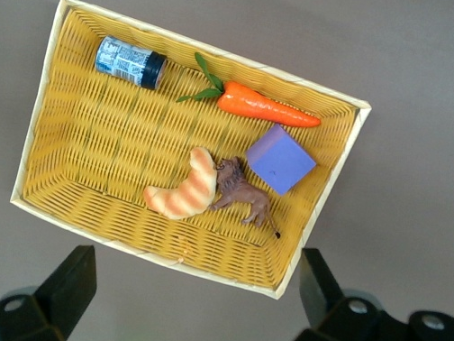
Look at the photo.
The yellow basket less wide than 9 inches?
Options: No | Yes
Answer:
No
